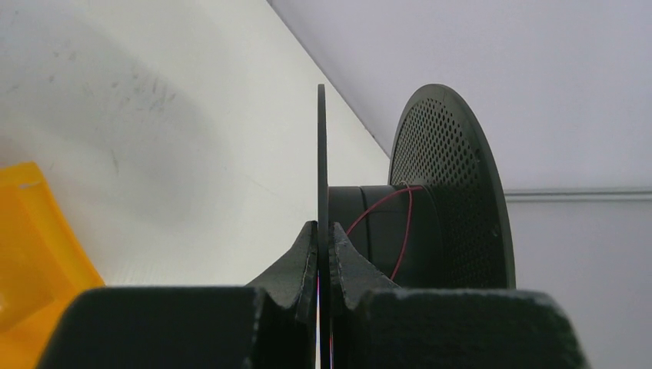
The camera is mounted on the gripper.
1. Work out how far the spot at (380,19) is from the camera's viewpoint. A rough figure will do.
around 20 inches
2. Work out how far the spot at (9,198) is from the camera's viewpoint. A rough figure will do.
around 8 inches
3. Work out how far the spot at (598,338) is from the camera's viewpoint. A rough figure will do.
around 28 inches
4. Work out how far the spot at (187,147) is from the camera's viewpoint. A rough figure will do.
around 14 inches
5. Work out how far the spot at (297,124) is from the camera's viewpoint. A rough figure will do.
around 21 inches
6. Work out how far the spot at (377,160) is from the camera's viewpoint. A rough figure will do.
around 31 inches
